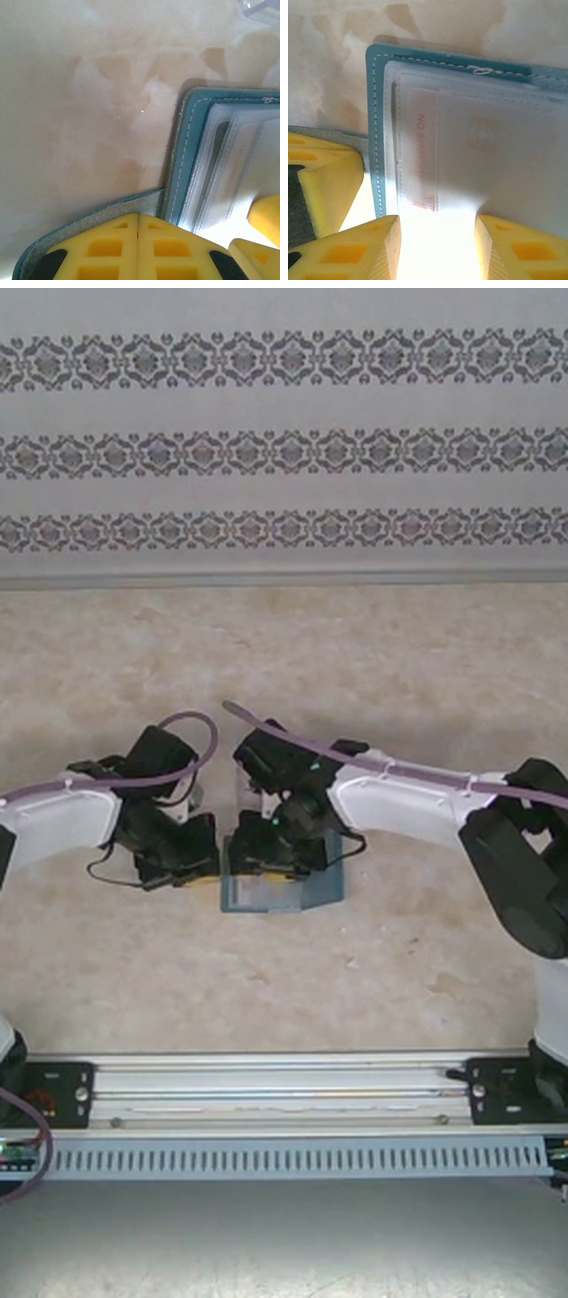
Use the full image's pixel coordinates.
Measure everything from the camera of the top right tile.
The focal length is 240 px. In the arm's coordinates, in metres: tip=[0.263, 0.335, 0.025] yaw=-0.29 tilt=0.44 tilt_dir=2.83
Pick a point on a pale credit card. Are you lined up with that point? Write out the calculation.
Pale credit card: at (426, 150)
Where the gripper would land: (448, 211)
Offset right in the picture ≈ -0.010 m
Offset up in the picture ≈ 0.026 m
Picture right, in the arm's axes = (cos(yaw), sin(yaw)) = (cos(-0.29), sin(-0.29)) = (0.958, -0.286)
Picture up, in the arm's axes = (-sin(yaw), cos(yaw)) = (0.286, 0.958)
Move = offset right * picture right + offset up * picture up = -0.010 * (0.958, -0.286) + 0.026 * (0.286, 0.958) = (-0.002, 0.028) m
Target = tip + move = (0.263, 0.335) + (-0.002, 0.028) = (0.261, 0.363) m
Distance to move = sqrt((-0.002)^2 + 0.028^2) = 0.028 m
Lined up (within 0.02 m)? 0.028 >= 0.02, so no
